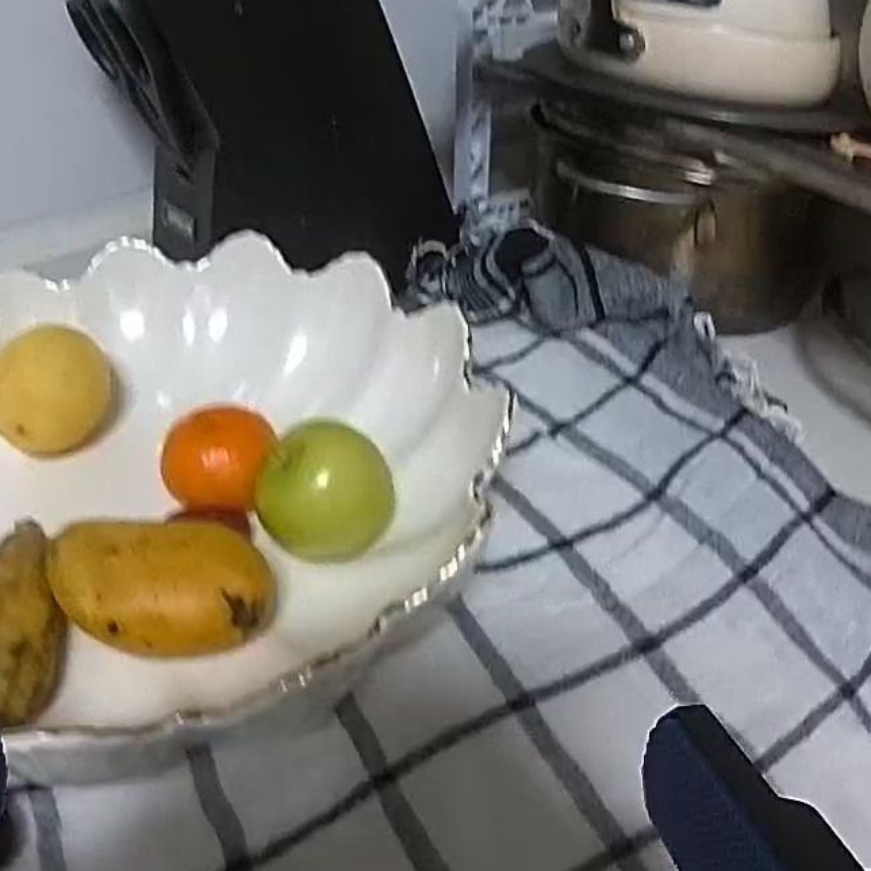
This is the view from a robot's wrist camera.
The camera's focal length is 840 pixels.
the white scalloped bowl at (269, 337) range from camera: 379 mm.
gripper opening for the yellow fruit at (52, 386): 57 mm.
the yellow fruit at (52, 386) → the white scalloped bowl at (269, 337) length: 102 mm.
